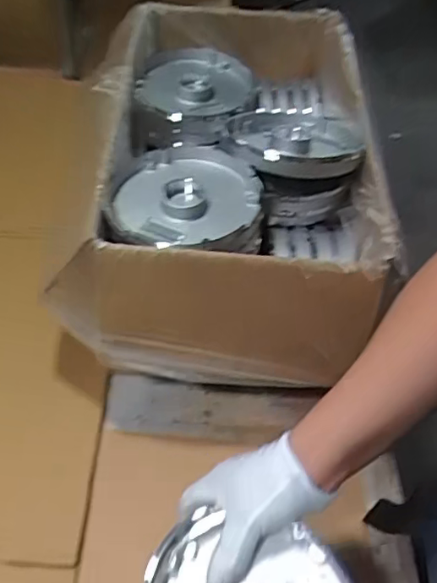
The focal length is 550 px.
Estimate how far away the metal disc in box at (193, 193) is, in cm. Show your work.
Edge pixels: (105, 207), (263, 218)
Physical size ≈ 14.8 cm
Apparent size = √((263 − 105)² + (218 − 207)²) = 158 px
Distance = focal length × physical size / apparent size = 550 × 14.8 / 158 = 51.5 cm
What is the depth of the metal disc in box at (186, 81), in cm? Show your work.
Edge pixels: (135, 83), (253, 83)
Physical size ≈ 13.4 cm
Apparent size = 253 − 135 = 118 px
Distance = focal length × physical size / apparent size = 550 × 13.4 / 118 = 62.5 cm
